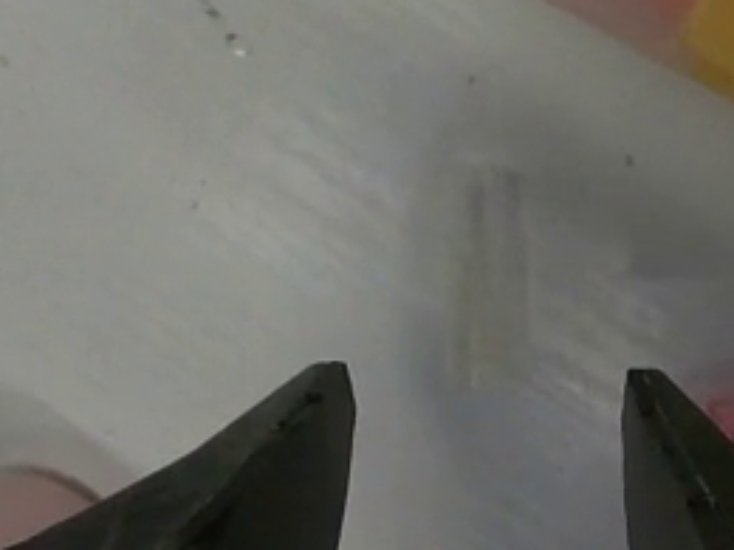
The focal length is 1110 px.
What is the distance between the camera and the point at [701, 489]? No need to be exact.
10 centimetres.
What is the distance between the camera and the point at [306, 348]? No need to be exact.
18 centimetres.
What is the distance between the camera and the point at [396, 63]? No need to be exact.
16 centimetres.
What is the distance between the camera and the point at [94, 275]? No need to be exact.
18 centimetres.
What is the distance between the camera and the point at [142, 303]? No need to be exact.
18 centimetres.
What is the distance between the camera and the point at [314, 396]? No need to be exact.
13 centimetres.
